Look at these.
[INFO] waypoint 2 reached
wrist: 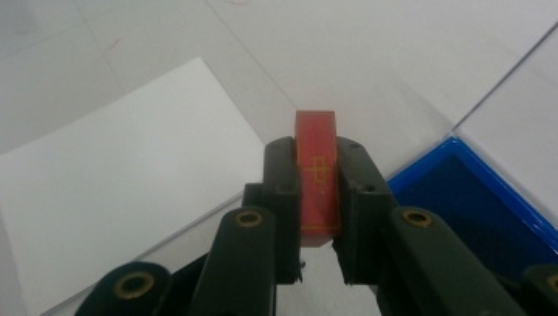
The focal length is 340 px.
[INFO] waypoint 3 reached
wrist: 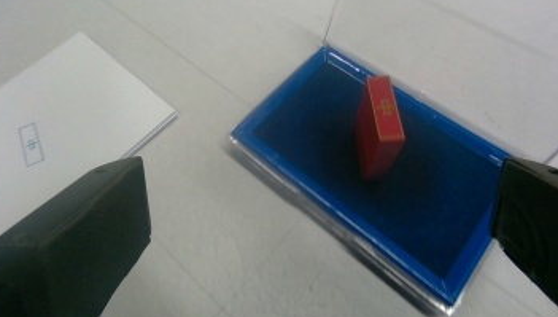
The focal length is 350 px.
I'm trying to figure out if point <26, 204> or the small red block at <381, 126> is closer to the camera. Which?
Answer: The small red block at <381, 126>
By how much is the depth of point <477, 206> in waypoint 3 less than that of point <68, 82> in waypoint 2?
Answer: 0.081 m
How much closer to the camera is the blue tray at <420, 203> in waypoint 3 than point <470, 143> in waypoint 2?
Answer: 0.038 m
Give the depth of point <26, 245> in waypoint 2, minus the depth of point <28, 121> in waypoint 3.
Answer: -0.029 m
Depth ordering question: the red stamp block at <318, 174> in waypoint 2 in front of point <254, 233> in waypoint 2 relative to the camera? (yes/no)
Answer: No
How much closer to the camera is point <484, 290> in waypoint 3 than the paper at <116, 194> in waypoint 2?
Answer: 0.038 m
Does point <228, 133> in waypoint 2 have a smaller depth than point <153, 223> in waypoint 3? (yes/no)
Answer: No
